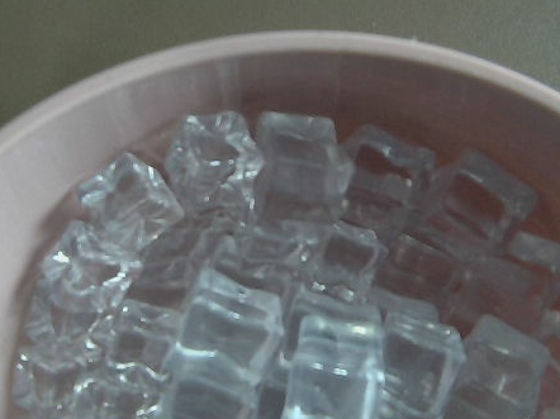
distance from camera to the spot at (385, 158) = 0.154m
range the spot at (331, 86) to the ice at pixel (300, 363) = 0.065m
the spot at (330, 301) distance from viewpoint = 0.158m
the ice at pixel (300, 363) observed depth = 0.140m
